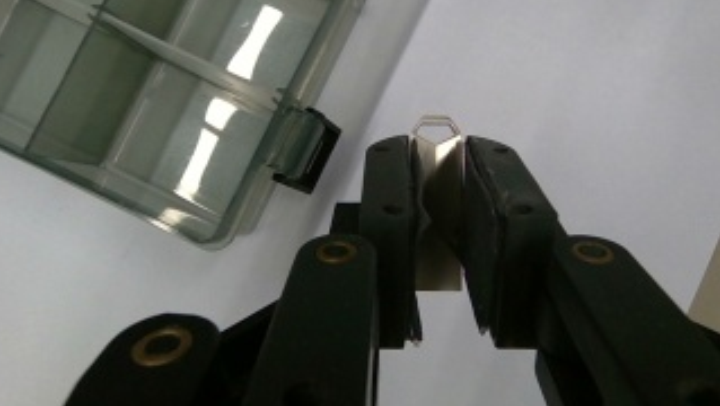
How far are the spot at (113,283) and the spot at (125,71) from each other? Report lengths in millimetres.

The spot at (113,283) and the spot at (125,71) are 79 millimetres apart.

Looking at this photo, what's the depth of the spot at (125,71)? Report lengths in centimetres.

From the viewpoint of this photo, the spot at (125,71) is 18 centimetres away.

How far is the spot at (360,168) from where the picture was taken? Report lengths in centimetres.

The spot at (360,168) has a depth from the camera of 19 centimetres.

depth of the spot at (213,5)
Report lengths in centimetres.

From the lens, the spot at (213,5) is about 19 centimetres away.

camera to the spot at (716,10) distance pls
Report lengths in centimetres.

From where the picture was taken, the spot at (716,10) is about 17 centimetres away.

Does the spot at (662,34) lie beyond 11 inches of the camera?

No

